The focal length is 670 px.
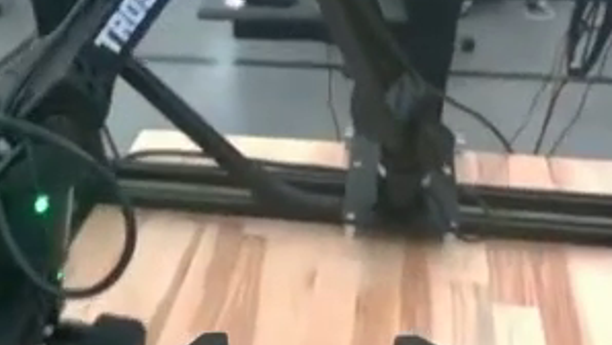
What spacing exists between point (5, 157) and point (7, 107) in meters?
0.035

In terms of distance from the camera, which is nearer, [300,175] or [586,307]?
[586,307]

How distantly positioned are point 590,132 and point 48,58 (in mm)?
2677

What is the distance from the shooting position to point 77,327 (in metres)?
0.489

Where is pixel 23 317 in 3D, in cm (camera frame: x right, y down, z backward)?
(-18.9, 9.6, -42.4)

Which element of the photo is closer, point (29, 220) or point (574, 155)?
point (29, 220)

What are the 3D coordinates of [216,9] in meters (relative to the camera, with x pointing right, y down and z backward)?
(-0.156, -0.278, -1.175)

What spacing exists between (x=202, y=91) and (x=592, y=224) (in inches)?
95.56

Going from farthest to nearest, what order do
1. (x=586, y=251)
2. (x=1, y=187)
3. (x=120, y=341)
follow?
(x=586, y=251), (x=120, y=341), (x=1, y=187)

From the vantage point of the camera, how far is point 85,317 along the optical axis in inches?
24.93

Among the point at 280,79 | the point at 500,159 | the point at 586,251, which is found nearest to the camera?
the point at 586,251

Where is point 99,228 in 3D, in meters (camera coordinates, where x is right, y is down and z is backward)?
(-0.239, 0.065, -0.753)

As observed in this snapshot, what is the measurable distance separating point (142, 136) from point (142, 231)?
0.673 ft

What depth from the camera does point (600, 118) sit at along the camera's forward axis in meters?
2.880

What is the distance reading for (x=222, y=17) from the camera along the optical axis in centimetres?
118.0

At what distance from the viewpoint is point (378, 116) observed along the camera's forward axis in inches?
26.55

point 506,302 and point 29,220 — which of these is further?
point 506,302

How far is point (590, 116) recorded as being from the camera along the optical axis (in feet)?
9.505

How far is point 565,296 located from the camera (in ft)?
2.203

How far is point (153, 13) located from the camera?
1.525 ft

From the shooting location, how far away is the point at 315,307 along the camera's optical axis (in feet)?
2.135

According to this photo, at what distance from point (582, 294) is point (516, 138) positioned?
2154 millimetres

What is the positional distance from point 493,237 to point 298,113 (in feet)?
6.969
